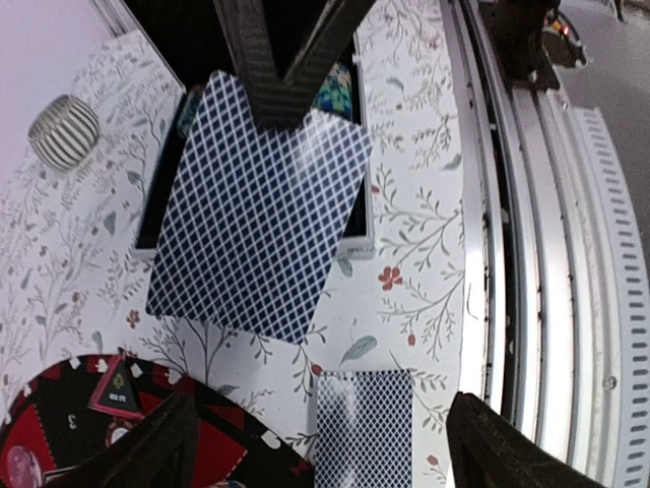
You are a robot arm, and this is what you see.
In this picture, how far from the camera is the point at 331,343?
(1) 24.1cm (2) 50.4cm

1

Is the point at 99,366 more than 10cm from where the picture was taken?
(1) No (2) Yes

2

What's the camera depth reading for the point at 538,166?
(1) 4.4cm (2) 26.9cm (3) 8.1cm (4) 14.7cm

2

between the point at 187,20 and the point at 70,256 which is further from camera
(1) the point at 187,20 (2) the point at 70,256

2

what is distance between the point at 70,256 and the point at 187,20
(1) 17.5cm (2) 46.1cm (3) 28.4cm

3

